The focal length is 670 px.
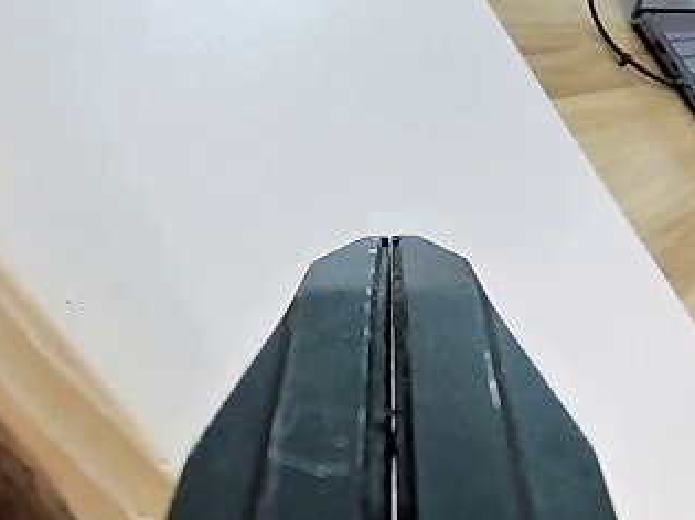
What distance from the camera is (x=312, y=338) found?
0.233 ft

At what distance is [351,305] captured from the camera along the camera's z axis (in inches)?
2.97

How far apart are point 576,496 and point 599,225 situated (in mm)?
327

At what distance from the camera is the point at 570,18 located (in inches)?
20.26

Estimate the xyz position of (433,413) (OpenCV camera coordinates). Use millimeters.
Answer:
(8, 14, 63)

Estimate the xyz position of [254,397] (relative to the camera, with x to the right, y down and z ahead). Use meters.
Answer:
(-0.009, 0.014, 0.067)

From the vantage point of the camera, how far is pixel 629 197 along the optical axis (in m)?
0.428

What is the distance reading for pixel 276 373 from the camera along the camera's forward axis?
0.069 m

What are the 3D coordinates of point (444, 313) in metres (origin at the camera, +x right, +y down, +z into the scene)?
(0.011, 0.006, 0.072)

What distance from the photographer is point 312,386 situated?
0.066m

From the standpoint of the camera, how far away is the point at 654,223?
16.98 inches

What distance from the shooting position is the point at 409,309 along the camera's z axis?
0.240 ft

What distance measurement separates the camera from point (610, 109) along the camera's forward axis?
1.563 feet
